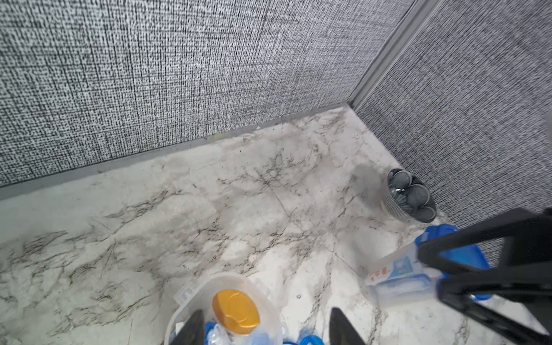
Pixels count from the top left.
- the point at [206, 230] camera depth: 0.326 m.
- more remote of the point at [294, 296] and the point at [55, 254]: The point at [294, 296].
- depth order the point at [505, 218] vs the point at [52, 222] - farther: The point at [52, 222].
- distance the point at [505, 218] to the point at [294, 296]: 0.243 m.
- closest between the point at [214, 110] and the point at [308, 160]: The point at [214, 110].
